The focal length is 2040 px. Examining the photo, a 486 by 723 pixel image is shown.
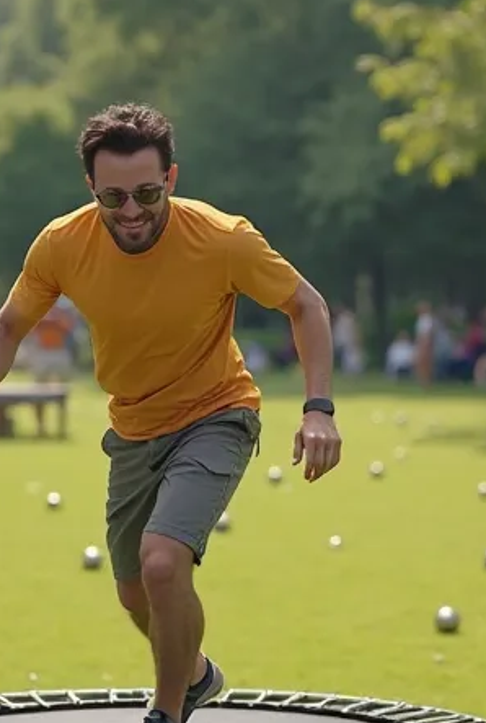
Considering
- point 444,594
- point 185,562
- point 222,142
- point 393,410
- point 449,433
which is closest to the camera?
point 185,562

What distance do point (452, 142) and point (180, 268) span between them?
1112 inches

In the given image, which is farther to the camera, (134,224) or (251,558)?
(251,558)

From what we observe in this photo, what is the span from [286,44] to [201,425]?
183ft

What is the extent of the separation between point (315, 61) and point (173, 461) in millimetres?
55702

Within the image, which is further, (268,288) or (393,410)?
(393,410)

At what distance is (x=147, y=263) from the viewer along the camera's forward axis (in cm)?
631

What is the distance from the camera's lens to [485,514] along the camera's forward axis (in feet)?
58.0

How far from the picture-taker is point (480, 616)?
40.0 feet

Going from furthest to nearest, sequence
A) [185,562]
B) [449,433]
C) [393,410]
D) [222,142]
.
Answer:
[222,142]
[393,410]
[449,433]
[185,562]

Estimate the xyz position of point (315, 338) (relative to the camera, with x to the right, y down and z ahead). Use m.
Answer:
(0.22, -0.07, 6.33)

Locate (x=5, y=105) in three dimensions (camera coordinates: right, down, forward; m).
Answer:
(-8.24, -8.86, 71.68)

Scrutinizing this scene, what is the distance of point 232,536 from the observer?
16.5 metres

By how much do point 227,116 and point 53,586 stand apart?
1889 inches

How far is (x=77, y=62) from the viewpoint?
70.1m

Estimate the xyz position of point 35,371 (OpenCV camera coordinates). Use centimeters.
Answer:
(-315, 15, 3095)

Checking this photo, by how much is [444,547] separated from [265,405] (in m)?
21.2

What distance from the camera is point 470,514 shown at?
17711mm

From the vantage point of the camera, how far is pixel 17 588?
13.5 metres

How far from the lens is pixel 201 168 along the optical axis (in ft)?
202

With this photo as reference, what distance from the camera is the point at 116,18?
6481cm

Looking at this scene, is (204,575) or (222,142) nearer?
(204,575)

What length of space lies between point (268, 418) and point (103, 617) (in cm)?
1957
